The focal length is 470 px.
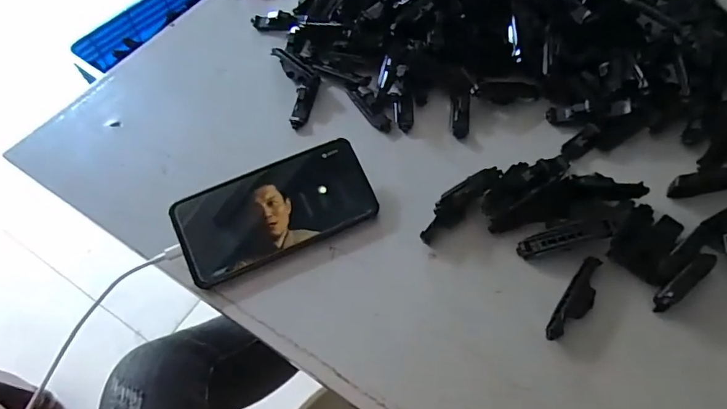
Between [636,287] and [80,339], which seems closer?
[636,287]

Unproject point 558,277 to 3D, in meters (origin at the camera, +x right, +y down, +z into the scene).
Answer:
(0.162, 0.060, 0.390)

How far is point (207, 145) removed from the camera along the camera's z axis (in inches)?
18.90

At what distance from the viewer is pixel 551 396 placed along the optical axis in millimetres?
342

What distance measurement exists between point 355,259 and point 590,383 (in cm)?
20.2

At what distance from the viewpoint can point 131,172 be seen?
0.46 meters

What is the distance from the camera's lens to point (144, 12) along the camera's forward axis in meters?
1.03

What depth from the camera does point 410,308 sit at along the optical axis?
0.39 m

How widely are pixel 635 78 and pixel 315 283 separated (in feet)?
1.22

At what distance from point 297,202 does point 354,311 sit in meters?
0.11

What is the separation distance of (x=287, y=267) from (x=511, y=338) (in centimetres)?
19.2

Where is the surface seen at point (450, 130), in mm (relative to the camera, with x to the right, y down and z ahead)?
(90, -76, 481)

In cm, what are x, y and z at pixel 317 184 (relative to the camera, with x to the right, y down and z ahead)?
(-4.1, -1.8, 41.9)

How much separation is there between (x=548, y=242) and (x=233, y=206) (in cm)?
27.0

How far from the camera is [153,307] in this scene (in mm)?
995

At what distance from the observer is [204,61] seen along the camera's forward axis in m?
0.54

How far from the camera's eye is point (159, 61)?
54.0cm

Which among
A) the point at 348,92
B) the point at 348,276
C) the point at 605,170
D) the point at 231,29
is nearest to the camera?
the point at 348,276

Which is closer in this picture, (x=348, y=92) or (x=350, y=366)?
(x=350, y=366)

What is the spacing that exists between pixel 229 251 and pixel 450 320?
0.19 metres

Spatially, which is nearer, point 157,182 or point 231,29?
point 157,182

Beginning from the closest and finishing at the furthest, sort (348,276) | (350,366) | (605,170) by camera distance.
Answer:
(350,366), (348,276), (605,170)

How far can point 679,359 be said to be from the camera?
35.3 centimetres
